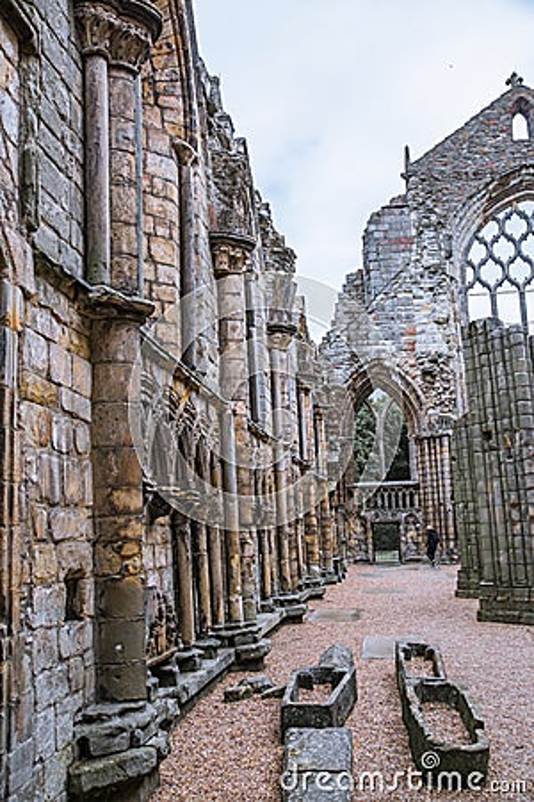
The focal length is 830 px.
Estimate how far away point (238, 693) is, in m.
6.557
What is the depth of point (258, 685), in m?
6.842
